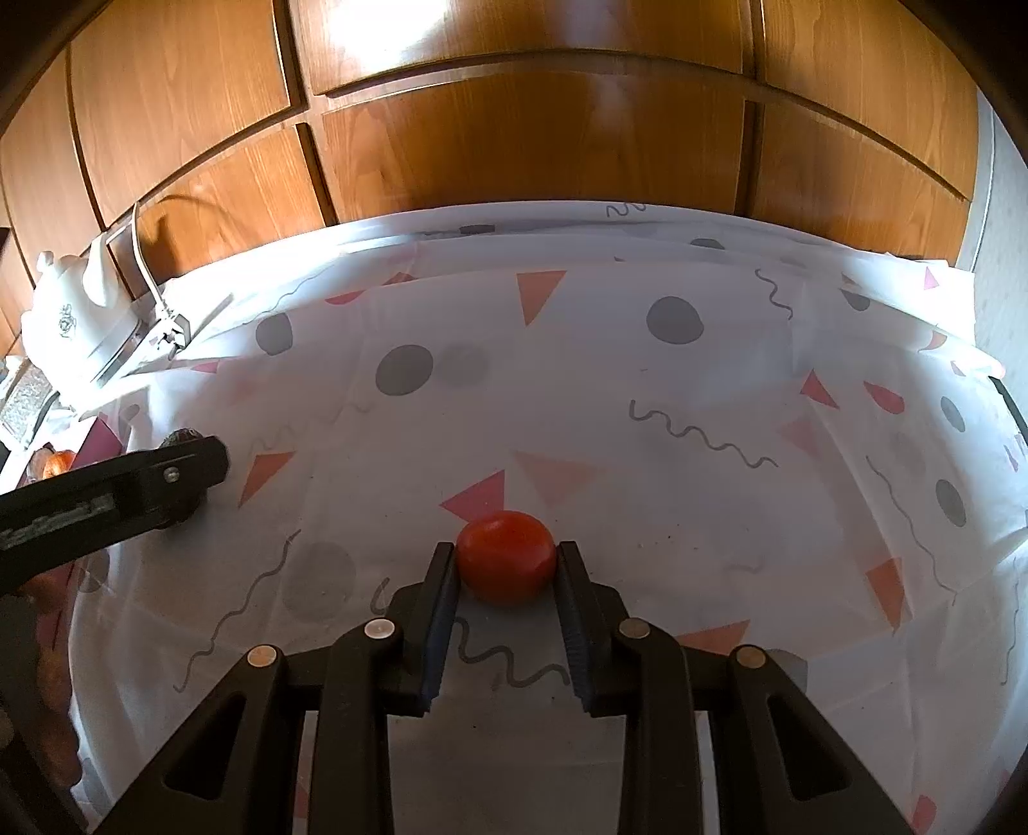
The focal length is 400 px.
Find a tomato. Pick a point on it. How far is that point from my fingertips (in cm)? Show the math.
Where the fingertips would meet: at (508, 557), depth ≈ 12.9 cm
Tomato: at (507, 557), depth ≈ 10.6 cm
Forward = object depth − fingertip depth = 10.6 − 12.9 = -2.3 cm
Right of the fingertips ≈ -0.1 cm
Down from the fingertips ≈ -0.6 cm
Total distance = √(forward² + right² + down²) = √((-2.3)² + (-0.1)² + (-0.6)²) = 2.4 cm
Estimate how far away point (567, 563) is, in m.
0.105
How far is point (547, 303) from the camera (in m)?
0.189
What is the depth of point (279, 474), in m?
0.156
